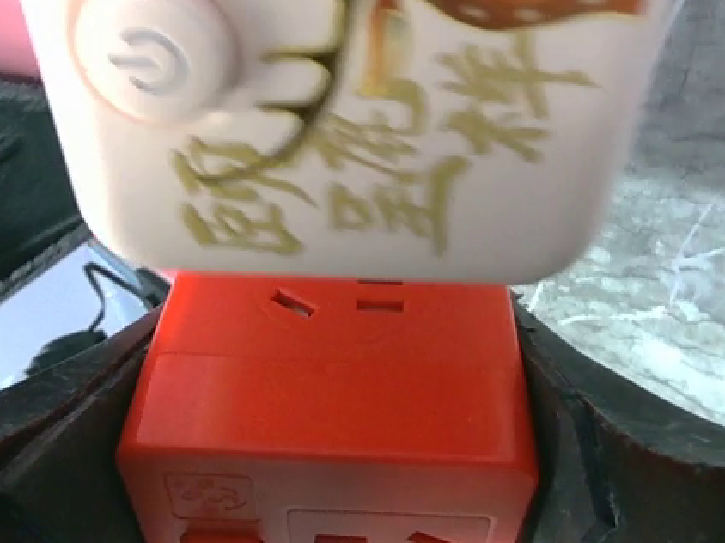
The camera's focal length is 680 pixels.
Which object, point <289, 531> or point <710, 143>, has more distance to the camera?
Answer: Point <710, 143> is more distant.
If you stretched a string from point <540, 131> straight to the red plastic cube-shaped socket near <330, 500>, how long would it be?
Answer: Close to 6.1 cm.
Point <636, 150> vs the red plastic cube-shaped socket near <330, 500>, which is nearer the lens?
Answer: The red plastic cube-shaped socket near <330, 500>.
